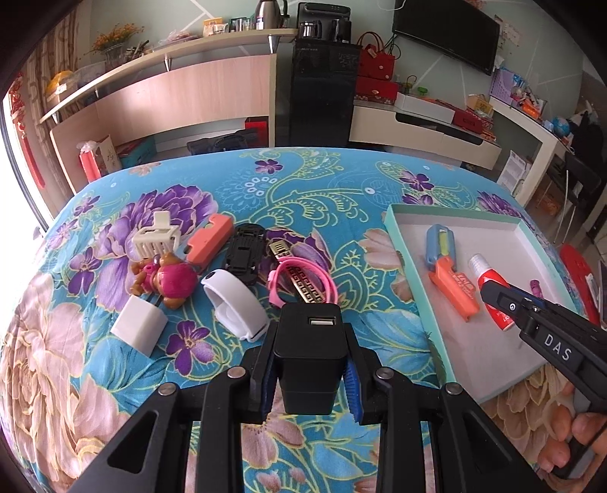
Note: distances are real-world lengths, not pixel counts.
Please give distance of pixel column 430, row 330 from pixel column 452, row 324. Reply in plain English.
Straight-line distance, pixel column 430, row 330 to pixel column 452, row 324: 0.041 m.
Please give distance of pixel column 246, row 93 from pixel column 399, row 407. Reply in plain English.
Straight-line distance, pixel column 246, row 93 to pixel column 399, row 407: 1.454 m.
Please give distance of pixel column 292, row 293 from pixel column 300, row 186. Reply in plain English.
Straight-line distance, pixel column 292, row 293 to pixel column 300, row 186: 0.169 m.
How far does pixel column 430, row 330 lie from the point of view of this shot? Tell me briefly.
The depth of pixel column 430, row 330 is 0.176 m.
